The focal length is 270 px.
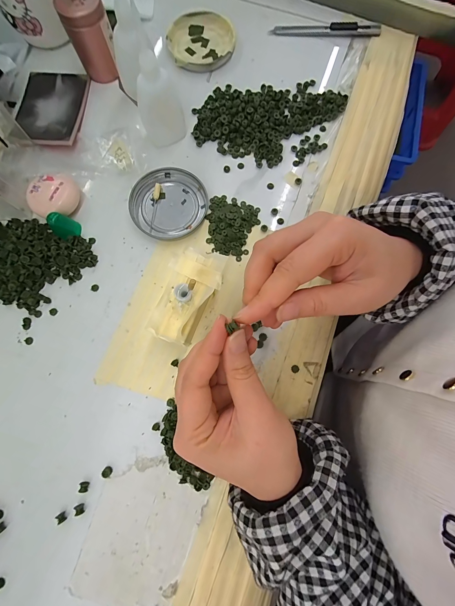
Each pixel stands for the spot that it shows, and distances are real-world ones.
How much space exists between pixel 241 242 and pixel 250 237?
0.012 m

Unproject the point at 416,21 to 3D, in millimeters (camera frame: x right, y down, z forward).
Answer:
(224, -334, 321)

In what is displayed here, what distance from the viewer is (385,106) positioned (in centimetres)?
30.1

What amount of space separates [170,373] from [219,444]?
0.104 meters

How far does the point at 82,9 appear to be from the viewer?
260mm

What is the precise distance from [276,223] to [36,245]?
242 millimetres

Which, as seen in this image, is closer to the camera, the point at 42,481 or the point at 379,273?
the point at 379,273

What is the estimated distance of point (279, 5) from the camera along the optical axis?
0.346m

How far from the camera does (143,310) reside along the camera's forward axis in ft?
0.871

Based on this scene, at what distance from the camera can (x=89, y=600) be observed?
0.723 feet

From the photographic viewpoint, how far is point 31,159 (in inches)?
11.32

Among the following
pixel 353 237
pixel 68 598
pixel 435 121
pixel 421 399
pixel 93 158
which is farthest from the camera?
pixel 435 121

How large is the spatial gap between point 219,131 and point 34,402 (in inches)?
13.05

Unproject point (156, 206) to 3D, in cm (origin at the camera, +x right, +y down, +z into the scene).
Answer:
(-7.6, -10.3, 28.8)

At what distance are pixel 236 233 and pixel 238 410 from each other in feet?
0.572

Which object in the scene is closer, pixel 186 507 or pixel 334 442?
pixel 334 442

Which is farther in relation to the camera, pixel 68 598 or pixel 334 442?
pixel 68 598

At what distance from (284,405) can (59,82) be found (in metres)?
0.431

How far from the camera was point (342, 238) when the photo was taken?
160 millimetres

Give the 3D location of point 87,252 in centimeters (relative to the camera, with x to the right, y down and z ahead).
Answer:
(-14.1, -5.1, 27.3)

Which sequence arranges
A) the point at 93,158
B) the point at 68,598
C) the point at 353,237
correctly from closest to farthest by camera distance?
the point at 353,237, the point at 68,598, the point at 93,158

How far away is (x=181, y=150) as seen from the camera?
11.82 inches

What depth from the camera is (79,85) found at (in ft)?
1.028
